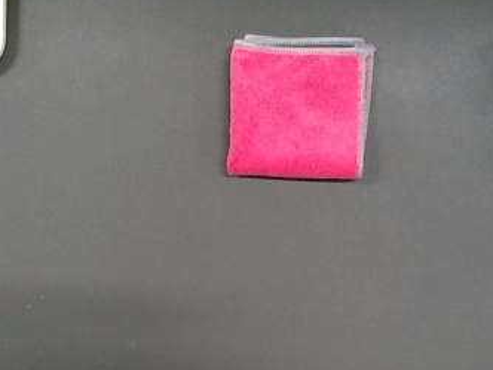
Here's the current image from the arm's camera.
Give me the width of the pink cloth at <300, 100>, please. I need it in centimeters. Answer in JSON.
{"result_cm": 11.9}
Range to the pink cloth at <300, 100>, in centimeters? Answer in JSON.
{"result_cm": 49.9}
